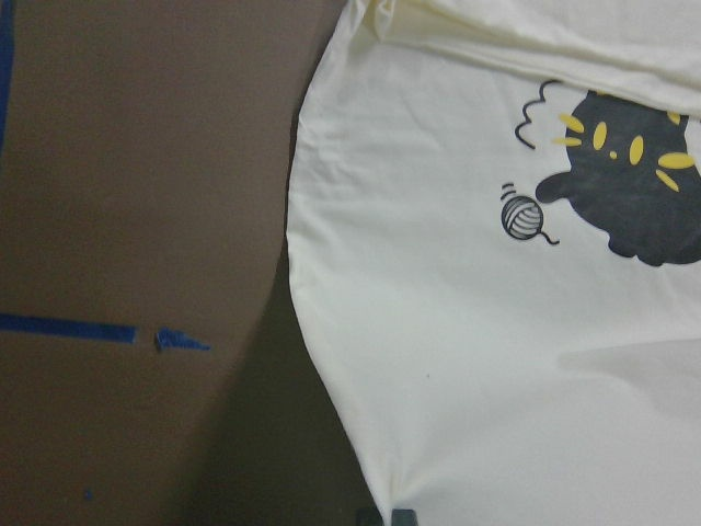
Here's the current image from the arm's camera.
Compare the point at (681, 228) with the point at (61, 241): which one is closer to the camera? Tell me briefly. Going with the point at (61, 241).
Please report the distance between the lens and the point at (134, 470). Give it in cm. Round it. Tell me briefly. Roughly 31cm from the viewpoint.
Distance of the point at (53, 356) from the lens? Give it in cm. Round it. Tell me briefly. It's roughly 30cm from the lens.
Estimate, in the real 3D scene, the distance from the point at (53, 356) to the point at (681, 228). Give it in cm. Round it. Tell me briefly. Straight line: 41cm.
Need depth of the point at (260, 398) from the camera. Give it in cm. Round it. Tell me briefly. I'd estimate 32cm.
